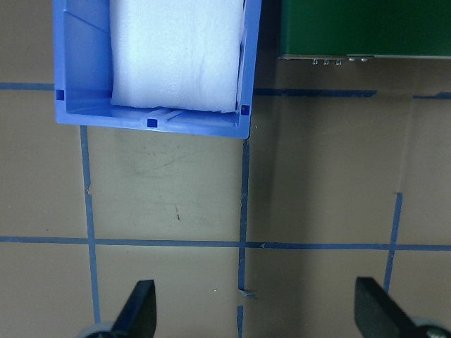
[request] How far left or right should I steer the arm to line up with the foam at column 176, row 47? Give it in metres. A rough figure will do. Count left as positive.
[reply] 0.08
[request] Along the gripper's forward direction, how far do the fingertips have left to the foam at column 176, row 47? Give it in metres. A rough figure will do.
[reply] 0.28
[request] In its own camera frame, must the tool tip rise or drop to point straight at the foam at column 176, row 47?
[reply] up
